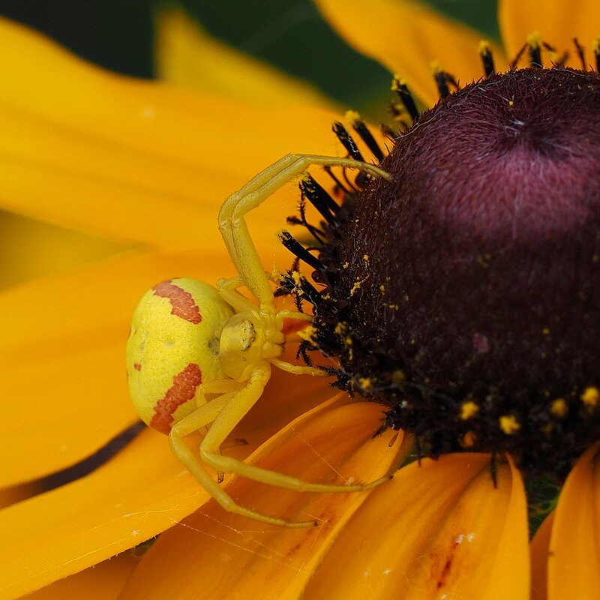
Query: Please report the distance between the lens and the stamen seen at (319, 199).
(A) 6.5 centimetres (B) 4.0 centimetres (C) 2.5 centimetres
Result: (A) 6.5 centimetres
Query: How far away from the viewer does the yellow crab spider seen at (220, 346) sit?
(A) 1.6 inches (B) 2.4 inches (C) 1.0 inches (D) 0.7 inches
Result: (B) 2.4 inches
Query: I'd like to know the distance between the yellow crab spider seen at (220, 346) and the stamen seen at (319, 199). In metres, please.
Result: 0.009 metres
